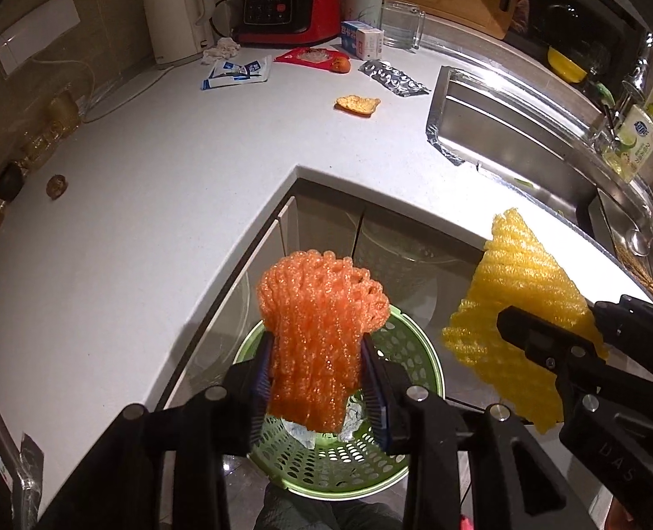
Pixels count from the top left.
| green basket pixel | 415,342 |
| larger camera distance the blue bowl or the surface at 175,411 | not in this picture |
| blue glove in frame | no |
